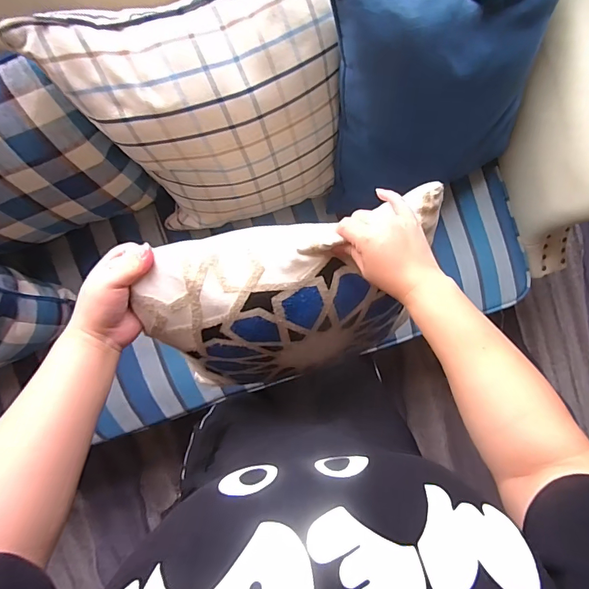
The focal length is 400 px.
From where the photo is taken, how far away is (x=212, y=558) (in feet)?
0.780

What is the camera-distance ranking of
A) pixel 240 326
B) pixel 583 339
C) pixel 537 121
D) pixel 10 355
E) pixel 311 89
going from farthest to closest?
pixel 583 339
pixel 10 355
pixel 537 121
pixel 311 89
pixel 240 326

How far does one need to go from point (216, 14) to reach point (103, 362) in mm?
452

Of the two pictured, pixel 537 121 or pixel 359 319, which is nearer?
pixel 359 319

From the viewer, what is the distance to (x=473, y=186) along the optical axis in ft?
2.931

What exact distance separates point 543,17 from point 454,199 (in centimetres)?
40.1

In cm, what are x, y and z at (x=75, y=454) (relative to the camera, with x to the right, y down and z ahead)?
(-20.2, 15.1, 43.9)

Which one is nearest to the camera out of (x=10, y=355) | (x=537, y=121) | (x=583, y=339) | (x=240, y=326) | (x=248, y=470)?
(x=248, y=470)

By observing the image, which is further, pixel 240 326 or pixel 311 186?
pixel 311 186

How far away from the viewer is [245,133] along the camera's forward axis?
0.601 m

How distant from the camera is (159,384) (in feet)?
3.181

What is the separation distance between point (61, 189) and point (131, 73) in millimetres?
273

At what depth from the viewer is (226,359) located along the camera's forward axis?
1.880 ft

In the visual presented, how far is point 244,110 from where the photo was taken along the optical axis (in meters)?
0.572

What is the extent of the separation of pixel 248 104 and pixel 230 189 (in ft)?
0.580

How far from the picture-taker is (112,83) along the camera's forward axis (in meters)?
0.551

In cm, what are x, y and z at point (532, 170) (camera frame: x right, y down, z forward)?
(54.1, -28.3, 81.4)

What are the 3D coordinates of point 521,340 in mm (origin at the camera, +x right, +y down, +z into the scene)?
(864, 173, 1404)

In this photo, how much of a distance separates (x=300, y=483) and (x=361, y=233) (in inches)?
9.81

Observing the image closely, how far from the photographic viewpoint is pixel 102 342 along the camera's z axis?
18.59 inches

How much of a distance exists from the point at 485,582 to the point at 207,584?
14.4cm

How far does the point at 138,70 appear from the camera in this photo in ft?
1.791

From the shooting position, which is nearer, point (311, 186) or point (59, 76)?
point (59, 76)
